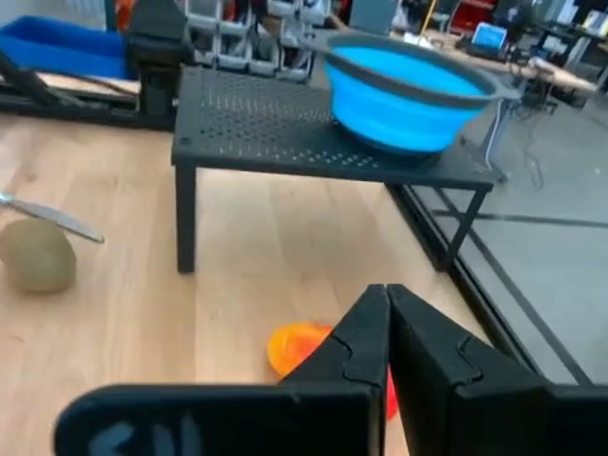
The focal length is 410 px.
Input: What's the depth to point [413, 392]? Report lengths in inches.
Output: approximately 3.0 inches
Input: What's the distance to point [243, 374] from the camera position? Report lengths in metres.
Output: approximately 0.344 metres
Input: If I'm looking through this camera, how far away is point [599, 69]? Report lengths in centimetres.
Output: approximately 470.1 centimetres
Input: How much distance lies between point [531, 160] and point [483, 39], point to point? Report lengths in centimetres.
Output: approximately 133.7 centimetres
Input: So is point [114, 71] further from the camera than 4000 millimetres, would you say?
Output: no
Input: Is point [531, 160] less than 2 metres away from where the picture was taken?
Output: no
